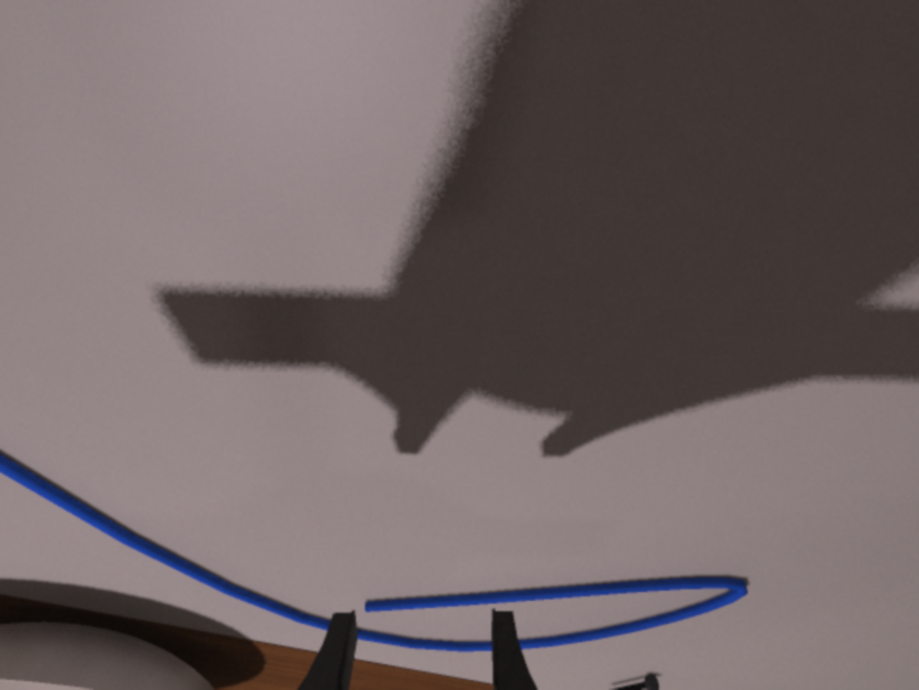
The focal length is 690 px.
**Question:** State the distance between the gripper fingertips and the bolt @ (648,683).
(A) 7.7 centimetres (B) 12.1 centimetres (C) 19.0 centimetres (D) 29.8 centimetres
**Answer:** C

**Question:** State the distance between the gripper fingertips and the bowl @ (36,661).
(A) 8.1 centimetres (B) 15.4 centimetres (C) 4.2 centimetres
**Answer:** B

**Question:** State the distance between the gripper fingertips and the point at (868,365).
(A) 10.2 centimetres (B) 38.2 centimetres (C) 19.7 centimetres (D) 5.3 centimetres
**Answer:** A

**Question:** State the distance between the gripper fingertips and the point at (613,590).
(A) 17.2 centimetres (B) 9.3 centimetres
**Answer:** B

